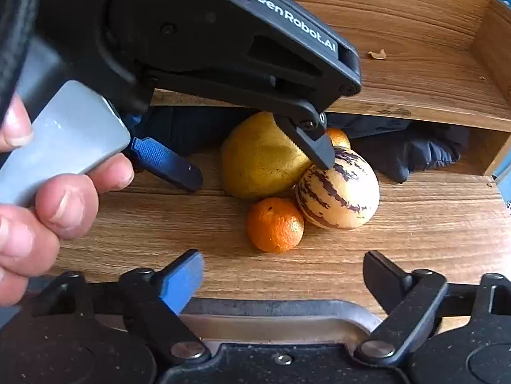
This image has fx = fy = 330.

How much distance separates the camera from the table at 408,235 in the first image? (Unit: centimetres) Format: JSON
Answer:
{"estimate_cm": 21.3}
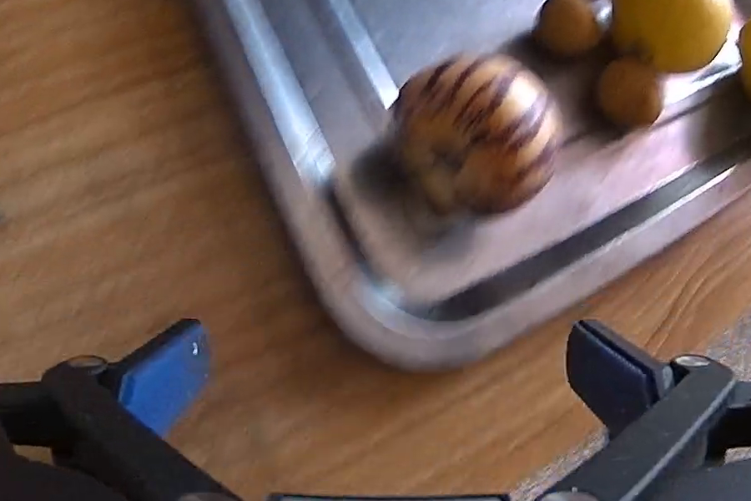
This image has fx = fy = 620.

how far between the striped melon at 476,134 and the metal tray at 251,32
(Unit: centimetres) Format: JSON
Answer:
{"estimate_cm": 8.7}
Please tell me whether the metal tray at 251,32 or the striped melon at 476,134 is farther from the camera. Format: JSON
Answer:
{"estimate": "metal tray"}
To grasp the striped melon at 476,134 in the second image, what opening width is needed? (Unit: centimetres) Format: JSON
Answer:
{"estimate_cm": 5.0}
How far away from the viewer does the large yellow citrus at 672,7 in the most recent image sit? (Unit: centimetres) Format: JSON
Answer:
{"estimate_cm": 22.1}
